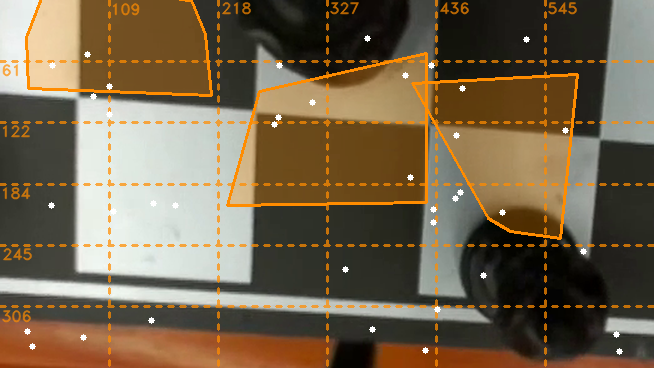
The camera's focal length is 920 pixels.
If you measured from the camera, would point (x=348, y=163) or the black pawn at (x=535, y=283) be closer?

The black pawn at (x=535, y=283).

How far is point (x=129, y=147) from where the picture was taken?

22.3 cm.

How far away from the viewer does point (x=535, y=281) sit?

16.9 cm.

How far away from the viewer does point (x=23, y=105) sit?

22.4 cm.

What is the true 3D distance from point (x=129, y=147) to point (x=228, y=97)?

2.6 cm.

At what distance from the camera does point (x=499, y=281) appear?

18.5 cm.

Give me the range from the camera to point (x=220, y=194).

22.2 cm.

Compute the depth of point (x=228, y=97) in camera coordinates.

21.9 cm.

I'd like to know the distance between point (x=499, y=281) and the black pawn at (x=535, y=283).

1.7 cm.

